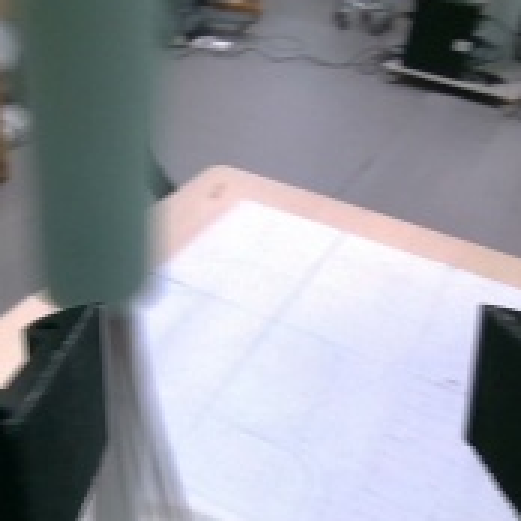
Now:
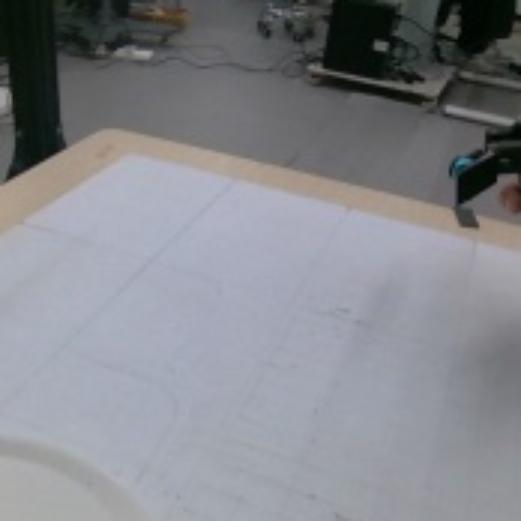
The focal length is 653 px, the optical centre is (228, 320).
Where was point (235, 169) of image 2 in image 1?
[340, 215]
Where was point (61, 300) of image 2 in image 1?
[198, 360]
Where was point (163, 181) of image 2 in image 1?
[277, 231]
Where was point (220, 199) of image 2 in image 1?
[331, 253]
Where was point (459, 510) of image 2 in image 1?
out of view
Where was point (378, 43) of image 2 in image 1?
[460, 43]
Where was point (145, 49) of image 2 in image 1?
[223, 40]
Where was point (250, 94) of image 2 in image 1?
[326, 91]
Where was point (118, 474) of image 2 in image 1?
out of view
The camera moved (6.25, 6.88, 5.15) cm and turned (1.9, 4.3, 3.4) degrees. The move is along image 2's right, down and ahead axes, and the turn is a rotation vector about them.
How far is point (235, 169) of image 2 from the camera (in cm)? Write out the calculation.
Same point in image 1: (340, 215)
Lens distortion: small
With the camera's turn undone = (340, 215) rotated by (-1.9, -4.3, -3.4) degrees = (284, 233)
Parallax in y = 233 − 169 = 64 px
Pixels from centre = 233 − 320 = -87 px
Depth = (focal length × move down − pixels from centre × move ahead) ÷ parallax = (653 × 6.88 − (-87) × 5.15) ÷ 64 = (4492.64 − (-448.05)) ÷ 64 = 4940.69 ÷ 64 = 77.2 cm
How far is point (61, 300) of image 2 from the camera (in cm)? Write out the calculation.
Same point in image 1: (198, 360)
Lens distortion: small
With the camera's turn undone = (198, 360) rotated by (-1.9, -4.3, -3.4) degrees = (152, 385)
Parallax in x = 152 − 61 = 91 px
Pixels from centre = 152 − 228 = -76 px
Depth = (focal length × move right − pixels from centre × move ahead) ÷ parallax = (653 × 6.25 − (-76) × 5.15) ÷ 91 = (4081.25 − (-391.4)) ÷ 91 = 4472.65 ÷ 91 = 49.1 cm
